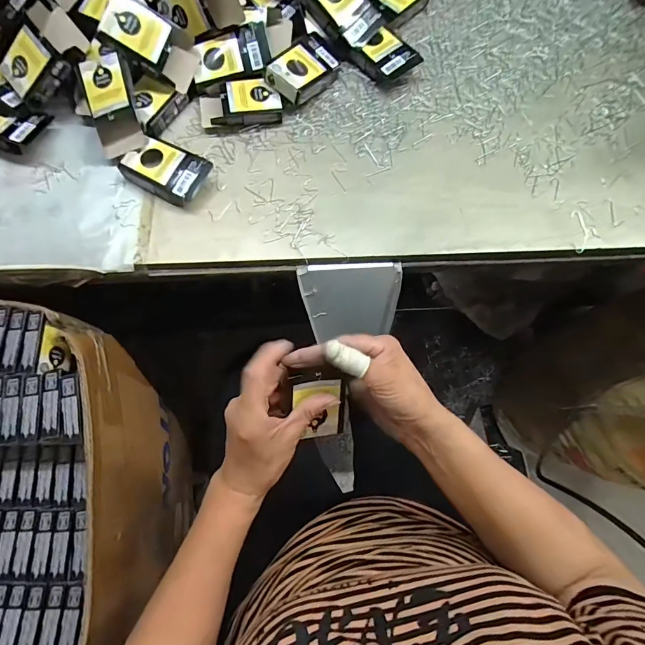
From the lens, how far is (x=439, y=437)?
331mm

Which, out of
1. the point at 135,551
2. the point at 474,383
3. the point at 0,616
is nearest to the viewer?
the point at 0,616

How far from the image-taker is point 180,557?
33.6cm

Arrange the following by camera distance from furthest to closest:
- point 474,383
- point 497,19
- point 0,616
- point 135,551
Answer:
point 474,383 → point 497,19 → point 135,551 → point 0,616

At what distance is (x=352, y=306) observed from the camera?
1.505ft

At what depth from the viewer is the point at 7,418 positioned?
1.322ft

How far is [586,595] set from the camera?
0.297 meters

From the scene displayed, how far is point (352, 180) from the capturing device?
1.492 feet

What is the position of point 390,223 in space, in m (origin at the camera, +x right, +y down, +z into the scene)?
(0.077, -0.112, 0.438)

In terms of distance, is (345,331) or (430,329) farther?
(430,329)

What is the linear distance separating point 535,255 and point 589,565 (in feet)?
0.973

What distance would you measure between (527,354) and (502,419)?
21.7cm

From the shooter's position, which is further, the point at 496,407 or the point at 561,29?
the point at 496,407

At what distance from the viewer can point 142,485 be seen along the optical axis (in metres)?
0.530

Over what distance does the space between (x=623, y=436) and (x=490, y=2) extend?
0.767 meters

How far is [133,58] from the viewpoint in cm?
43.9

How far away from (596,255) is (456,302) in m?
0.511

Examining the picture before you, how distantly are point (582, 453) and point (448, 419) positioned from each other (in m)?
0.693

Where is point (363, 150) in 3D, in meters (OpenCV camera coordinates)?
(0.050, -0.208, 0.469)

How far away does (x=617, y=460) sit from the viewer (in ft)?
2.499

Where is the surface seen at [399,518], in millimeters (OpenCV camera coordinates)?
(85, 217, 429)

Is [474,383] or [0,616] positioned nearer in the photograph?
[0,616]

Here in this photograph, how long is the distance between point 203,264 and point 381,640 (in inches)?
14.38
